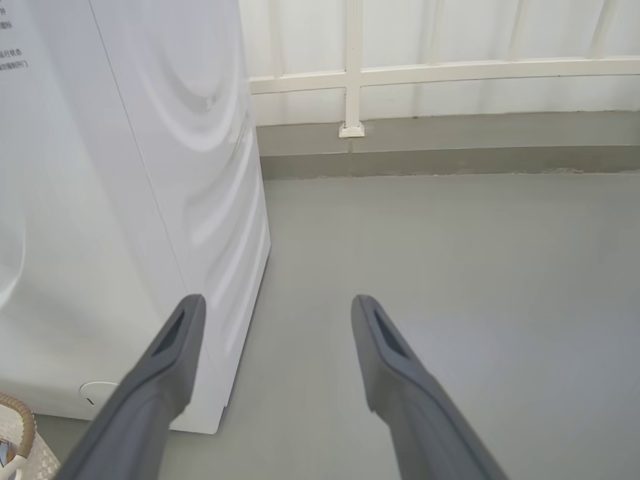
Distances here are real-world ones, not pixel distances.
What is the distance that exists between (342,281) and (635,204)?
64.2 cm

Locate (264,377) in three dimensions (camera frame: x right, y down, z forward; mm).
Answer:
(-79, 197, 520)

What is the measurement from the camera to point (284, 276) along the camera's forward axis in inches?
27.17

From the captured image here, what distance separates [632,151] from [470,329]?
0.69 m

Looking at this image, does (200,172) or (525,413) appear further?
(525,413)

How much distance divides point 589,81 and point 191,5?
1117mm

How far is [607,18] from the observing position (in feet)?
2.97

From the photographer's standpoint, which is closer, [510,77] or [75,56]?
[75,56]

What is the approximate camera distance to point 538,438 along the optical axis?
453 millimetres

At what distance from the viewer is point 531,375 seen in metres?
0.52

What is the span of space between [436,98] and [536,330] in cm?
73.2

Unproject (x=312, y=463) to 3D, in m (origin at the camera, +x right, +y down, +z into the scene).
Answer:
(-0.008, 0.262, 0.428)

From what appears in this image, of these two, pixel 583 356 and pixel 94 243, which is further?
pixel 583 356

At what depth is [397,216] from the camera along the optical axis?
0.84 meters

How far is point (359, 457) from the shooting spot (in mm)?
434

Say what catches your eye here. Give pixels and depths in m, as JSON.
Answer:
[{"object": "white railing", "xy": [425, 68], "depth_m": 0.939}]

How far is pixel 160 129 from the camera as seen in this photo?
0.957 feet

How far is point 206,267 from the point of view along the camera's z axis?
397 millimetres
